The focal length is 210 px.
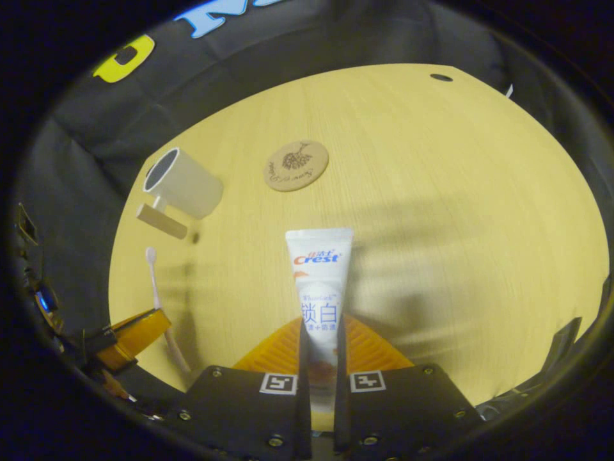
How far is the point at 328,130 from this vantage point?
276mm

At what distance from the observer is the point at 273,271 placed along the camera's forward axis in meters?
0.219

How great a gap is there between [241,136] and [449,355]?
0.493 meters

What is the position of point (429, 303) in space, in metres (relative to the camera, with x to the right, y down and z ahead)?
(0.110, 0.075, 0.152)

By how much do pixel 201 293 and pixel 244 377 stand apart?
0.726 feet

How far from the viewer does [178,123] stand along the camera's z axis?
541 millimetres

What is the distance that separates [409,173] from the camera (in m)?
0.205

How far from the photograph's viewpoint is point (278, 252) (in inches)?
8.91

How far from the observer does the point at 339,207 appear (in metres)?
0.222

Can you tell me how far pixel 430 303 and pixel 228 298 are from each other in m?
0.224

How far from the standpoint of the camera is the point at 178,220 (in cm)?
32.5

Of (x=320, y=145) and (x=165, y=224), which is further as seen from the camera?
(x=320, y=145)

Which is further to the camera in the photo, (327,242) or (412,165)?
(412,165)

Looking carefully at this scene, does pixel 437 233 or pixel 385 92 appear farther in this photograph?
pixel 385 92

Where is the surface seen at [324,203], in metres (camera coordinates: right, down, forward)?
(0.020, -0.034, 0.230)

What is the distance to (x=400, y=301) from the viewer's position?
0.535ft

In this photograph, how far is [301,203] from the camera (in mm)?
241

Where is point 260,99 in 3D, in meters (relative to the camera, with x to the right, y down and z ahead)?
(-0.126, -0.380, 0.417)

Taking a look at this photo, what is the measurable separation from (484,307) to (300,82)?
60.8 centimetres

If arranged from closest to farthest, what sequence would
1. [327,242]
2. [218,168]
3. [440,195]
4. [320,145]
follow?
[327,242] → [440,195] → [320,145] → [218,168]

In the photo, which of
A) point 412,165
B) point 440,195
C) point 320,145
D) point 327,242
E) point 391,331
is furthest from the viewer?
point 320,145

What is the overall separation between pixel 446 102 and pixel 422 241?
29.0cm

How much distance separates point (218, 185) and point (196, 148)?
23.7cm
